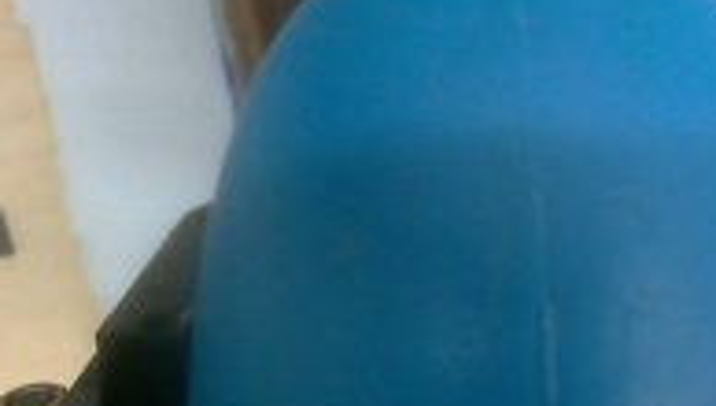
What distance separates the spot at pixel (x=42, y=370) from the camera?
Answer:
Maybe 38.5 centimeters.
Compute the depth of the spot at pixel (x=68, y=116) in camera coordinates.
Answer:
Maybe 32.7 centimeters.
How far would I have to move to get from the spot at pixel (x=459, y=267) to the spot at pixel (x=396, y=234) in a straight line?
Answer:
approx 0.6 centimeters
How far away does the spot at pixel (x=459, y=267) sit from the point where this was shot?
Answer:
The depth is 6.3 centimeters.
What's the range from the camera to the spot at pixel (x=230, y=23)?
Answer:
The spot at pixel (x=230, y=23) sits about 13.9 centimeters away.
